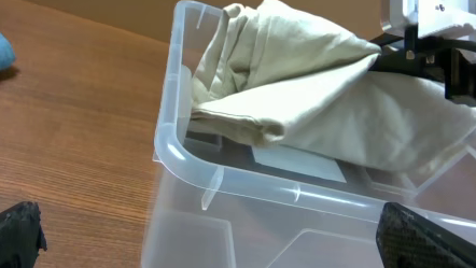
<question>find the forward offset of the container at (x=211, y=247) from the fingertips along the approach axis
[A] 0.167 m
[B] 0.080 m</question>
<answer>[B]</answer>
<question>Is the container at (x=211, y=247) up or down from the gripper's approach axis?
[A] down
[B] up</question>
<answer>[A]</answer>
